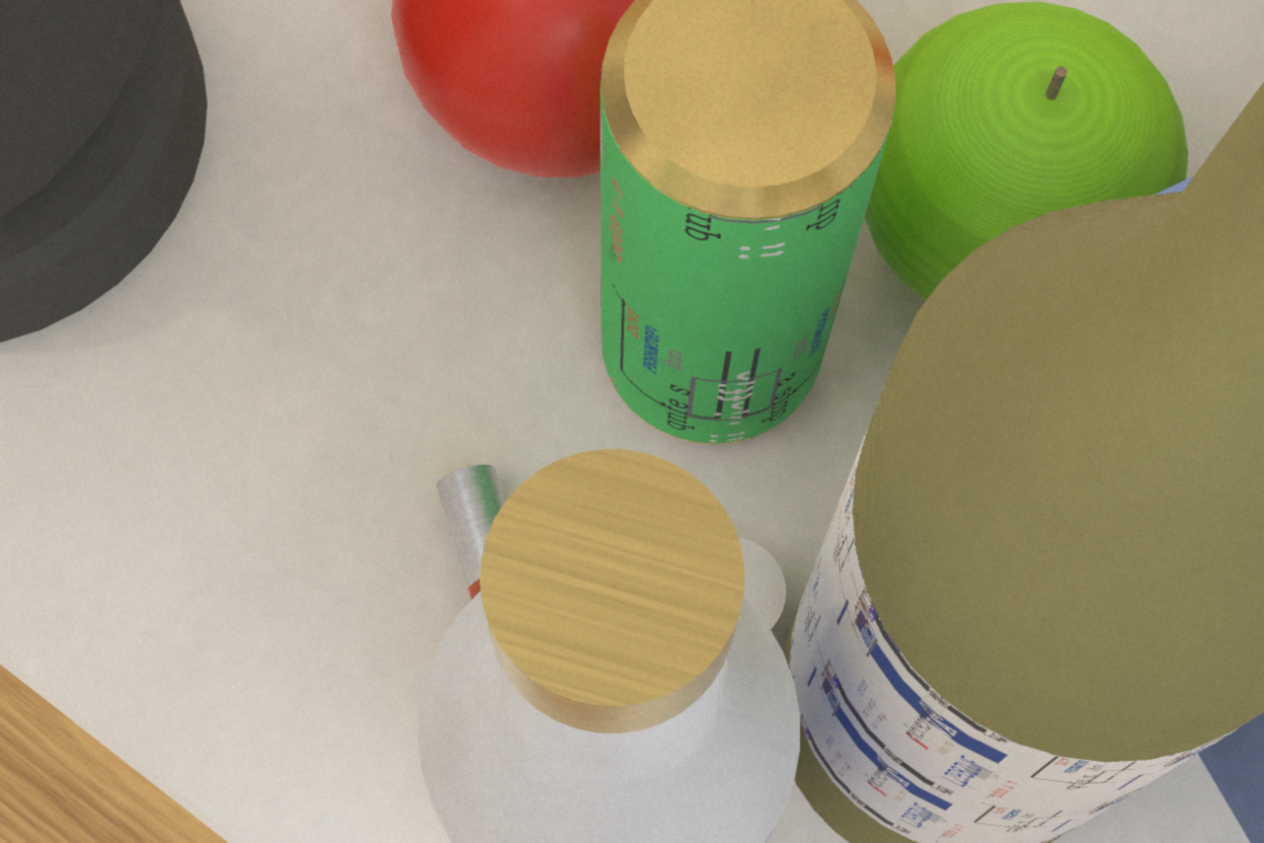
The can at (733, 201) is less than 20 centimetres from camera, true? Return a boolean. false
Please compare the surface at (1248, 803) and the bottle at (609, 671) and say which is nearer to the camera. the bottle at (609, 671)
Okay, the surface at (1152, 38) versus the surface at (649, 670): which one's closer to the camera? the surface at (649, 670)
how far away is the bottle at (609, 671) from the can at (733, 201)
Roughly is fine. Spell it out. fifteen centimetres
